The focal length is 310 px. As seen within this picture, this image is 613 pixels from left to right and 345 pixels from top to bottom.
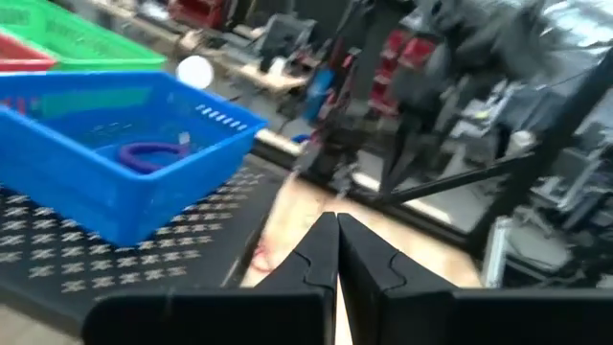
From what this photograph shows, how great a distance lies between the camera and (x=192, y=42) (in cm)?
184.6

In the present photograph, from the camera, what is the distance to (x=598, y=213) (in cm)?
361.6

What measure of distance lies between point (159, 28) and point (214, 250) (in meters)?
2.05

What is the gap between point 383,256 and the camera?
0.07 m

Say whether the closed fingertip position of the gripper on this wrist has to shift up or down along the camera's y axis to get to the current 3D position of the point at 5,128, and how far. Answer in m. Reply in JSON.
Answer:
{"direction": "up", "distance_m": 0.040}

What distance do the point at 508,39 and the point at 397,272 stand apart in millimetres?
343

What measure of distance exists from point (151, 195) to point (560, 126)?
65.1 cm

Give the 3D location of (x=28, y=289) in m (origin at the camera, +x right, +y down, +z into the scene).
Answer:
(-0.119, 0.049, 0.130)

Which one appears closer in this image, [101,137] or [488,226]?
[101,137]

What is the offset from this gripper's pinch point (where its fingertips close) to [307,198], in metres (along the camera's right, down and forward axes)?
(-0.012, 0.026, 0.485)

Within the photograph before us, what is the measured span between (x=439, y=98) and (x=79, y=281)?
363 millimetres

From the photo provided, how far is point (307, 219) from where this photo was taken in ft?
1.75

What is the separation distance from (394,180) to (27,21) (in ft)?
1.38

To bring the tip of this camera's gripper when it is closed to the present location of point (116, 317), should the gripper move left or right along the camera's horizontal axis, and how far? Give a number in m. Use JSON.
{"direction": "left", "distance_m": 0.032}

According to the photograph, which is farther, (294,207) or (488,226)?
(488,226)

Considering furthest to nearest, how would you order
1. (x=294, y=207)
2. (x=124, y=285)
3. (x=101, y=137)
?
(x=294, y=207) → (x=101, y=137) → (x=124, y=285)

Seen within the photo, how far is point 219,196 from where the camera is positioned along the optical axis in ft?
0.80

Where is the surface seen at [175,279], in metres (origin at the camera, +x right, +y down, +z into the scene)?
(-0.071, 0.055, 0.164)

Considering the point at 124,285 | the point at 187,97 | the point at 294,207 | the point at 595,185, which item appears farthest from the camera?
the point at 595,185

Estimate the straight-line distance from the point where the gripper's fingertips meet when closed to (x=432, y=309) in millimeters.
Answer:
70

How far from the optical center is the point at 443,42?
38.0cm

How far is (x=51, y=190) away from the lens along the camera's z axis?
15.6cm

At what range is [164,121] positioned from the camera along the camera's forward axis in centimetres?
27.8

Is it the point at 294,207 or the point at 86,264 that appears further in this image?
the point at 294,207

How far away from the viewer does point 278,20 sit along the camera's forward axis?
8.901 ft

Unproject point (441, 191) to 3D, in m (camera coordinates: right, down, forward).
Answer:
(0.268, 0.032, 0.629)

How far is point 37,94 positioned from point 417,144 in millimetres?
340
